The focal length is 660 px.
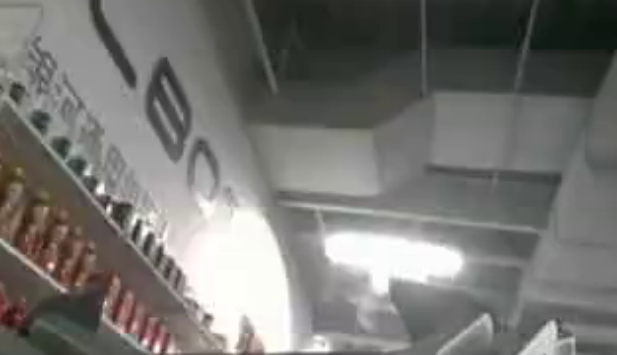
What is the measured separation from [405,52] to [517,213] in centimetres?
173.1

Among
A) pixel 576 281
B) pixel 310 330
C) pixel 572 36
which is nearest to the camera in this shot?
pixel 572 36

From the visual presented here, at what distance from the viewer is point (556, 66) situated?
15.626 feet

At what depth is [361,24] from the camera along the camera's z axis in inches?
200.10

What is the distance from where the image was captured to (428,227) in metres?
6.481

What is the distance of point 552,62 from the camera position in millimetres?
4787

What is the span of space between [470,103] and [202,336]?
102.32 inches

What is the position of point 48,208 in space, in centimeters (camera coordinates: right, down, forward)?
(-85.9, 10.2, 206.9)

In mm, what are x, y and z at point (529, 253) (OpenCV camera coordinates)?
(2005, 688, 6383)

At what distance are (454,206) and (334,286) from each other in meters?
2.209

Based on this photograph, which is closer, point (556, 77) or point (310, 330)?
point (556, 77)

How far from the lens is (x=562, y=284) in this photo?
6.173 metres

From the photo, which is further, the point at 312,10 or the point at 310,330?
the point at 310,330

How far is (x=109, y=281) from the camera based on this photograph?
2575mm

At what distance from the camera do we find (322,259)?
283.83 inches

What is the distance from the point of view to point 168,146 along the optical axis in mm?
3682

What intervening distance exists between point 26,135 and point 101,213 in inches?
20.52

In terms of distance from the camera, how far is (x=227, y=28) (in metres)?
4.432

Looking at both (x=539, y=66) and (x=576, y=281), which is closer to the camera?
(x=539, y=66)

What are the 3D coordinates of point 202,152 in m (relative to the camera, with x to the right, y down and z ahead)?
(-0.707, -0.163, 4.240)

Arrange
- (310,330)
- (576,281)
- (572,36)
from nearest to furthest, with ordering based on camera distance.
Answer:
(572,36), (576,281), (310,330)

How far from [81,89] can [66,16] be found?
1.068ft

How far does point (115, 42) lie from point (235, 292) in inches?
111.46
